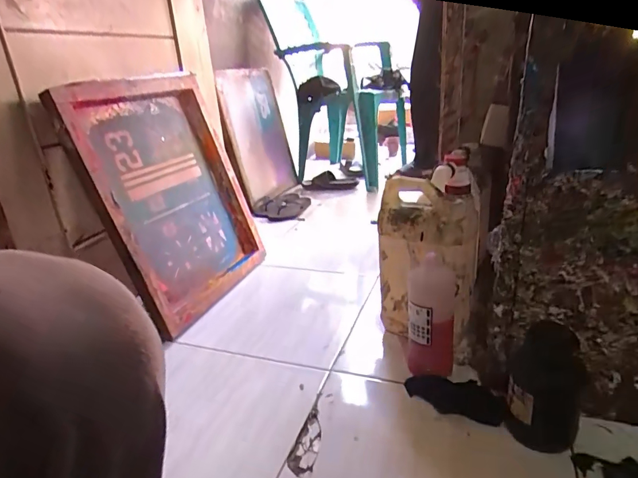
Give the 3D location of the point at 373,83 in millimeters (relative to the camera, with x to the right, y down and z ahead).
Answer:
(267, -755, 2090)

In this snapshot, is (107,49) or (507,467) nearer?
(507,467)

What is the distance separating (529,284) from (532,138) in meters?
0.214

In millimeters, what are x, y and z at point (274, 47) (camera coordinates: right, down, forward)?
(-242, -1040, 2334)

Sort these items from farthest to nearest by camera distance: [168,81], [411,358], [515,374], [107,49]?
[168,81] > [107,49] > [411,358] > [515,374]

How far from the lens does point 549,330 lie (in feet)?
2.105

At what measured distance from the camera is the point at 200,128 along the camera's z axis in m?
1.274

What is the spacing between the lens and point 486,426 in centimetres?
68.9

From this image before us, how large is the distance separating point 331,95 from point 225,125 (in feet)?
2.281

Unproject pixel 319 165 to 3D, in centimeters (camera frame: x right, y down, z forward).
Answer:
(0.6, -48.4, 281.9)

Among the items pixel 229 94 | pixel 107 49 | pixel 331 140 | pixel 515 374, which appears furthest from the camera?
pixel 331 140

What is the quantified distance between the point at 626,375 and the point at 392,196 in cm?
49.0

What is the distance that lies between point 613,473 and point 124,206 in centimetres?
97.3

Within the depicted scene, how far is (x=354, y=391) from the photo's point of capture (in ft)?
2.608

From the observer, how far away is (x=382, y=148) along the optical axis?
235.3 cm

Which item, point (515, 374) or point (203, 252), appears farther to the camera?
point (203, 252)

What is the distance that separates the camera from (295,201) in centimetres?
184.4

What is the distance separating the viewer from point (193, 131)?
1.259 meters

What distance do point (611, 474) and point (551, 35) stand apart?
0.594m

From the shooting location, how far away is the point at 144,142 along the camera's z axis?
1090 mm

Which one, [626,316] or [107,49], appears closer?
[626,316]

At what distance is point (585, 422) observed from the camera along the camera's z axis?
26.78 inches

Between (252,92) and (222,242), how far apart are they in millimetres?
1074
